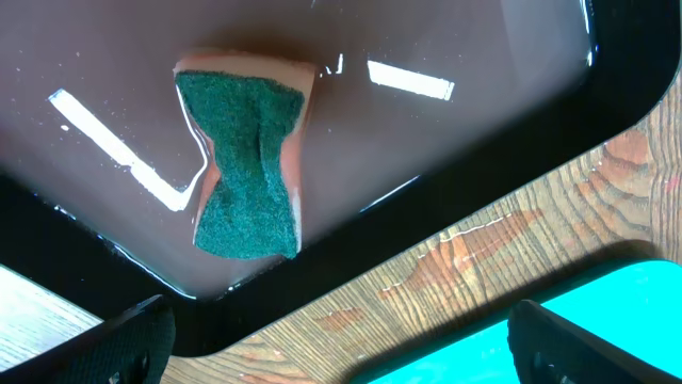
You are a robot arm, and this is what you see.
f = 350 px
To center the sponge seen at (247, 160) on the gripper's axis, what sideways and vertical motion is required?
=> left by 0.036 m, then up by 0.024 m
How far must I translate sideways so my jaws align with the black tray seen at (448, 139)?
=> right by 0.055 m
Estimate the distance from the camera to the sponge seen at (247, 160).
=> 0.136 m
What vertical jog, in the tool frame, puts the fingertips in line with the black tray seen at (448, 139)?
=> up by 0.019 m
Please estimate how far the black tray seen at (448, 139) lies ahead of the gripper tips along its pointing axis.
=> 0.100 m
